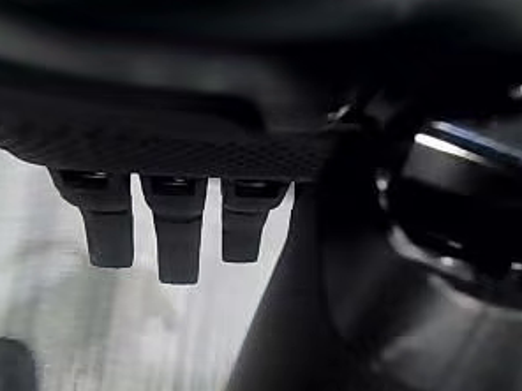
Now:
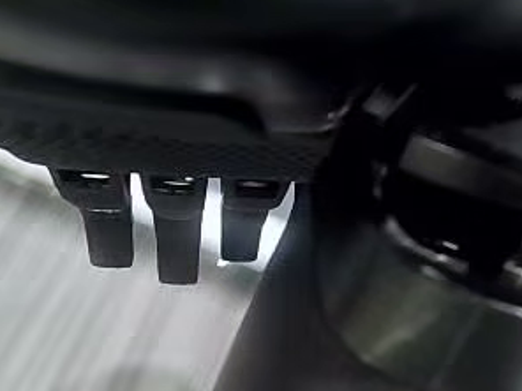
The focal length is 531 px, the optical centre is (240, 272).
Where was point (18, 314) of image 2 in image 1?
out of view
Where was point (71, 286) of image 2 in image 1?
out of view
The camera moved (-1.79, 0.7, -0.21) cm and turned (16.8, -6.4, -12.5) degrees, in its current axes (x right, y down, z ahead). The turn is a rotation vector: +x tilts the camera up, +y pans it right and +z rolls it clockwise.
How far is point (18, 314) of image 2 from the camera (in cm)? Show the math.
Same point in image 1: out of view, so can't triangulate
Estimated depth ≈ 59.0 cm
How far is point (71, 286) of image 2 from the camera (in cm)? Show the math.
Same point in image 1: out of view, so can't triangulate
Estimated depth ≈ 61.3 cm
